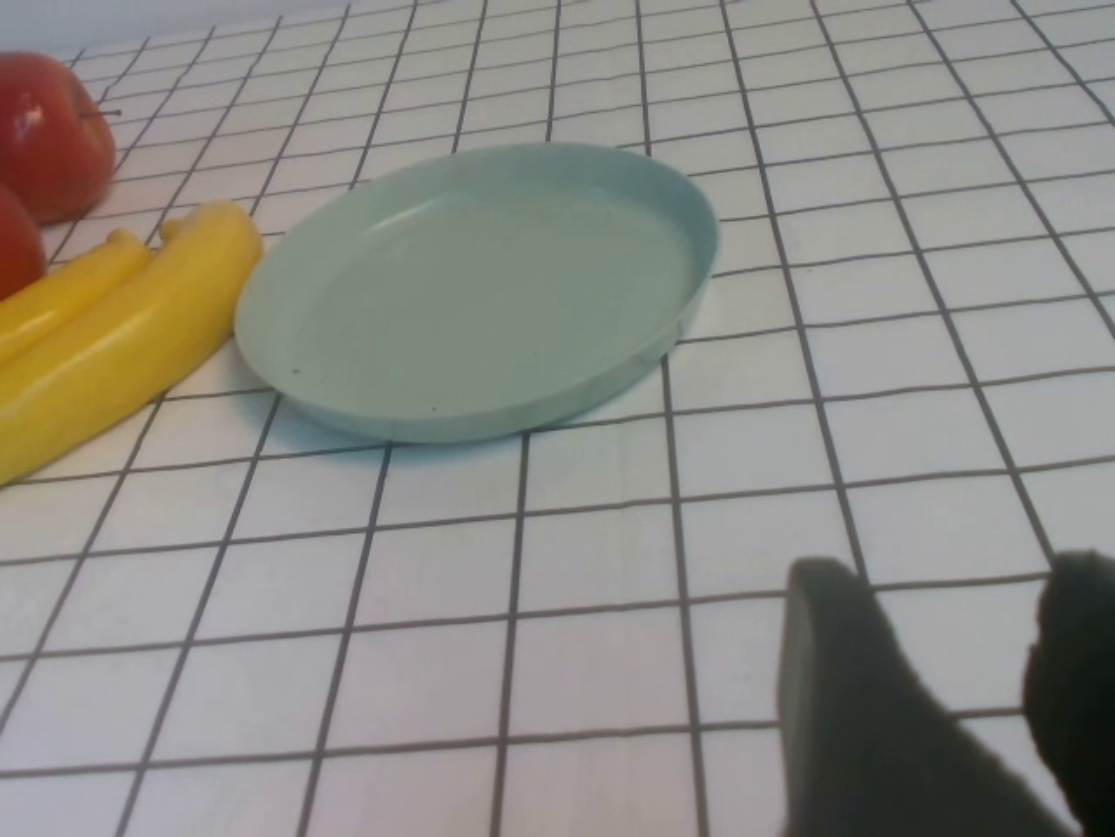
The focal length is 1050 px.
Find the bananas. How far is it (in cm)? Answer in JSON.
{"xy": [122, 333], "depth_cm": 40.1}
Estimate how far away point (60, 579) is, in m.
0.352
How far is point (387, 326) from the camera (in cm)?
42.8
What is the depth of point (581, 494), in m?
0.341
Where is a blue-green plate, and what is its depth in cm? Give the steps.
Position in the image: (479, 288)
Endpoints: (242, 350), (721, 239)
Apparent span = √((721 − 242)² + (350 − 239)²) = 492 px
True span ≈ 18.9 cm
Depth = focal length × true span / apparent span = 1050 × 18.9 / 492 = 40.3 cm
